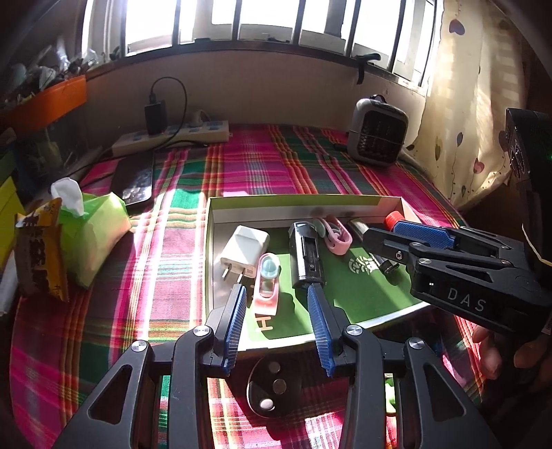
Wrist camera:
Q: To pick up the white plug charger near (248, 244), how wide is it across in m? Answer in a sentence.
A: To fit around the white plug charger near (248, 244), the fingers should spread 0.032 meters.
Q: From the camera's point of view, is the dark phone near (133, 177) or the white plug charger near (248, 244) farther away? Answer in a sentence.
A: Of the white plug charger near (248, 244) and the dark phone near (133, 177), the more remote from the camera is the dark phone.
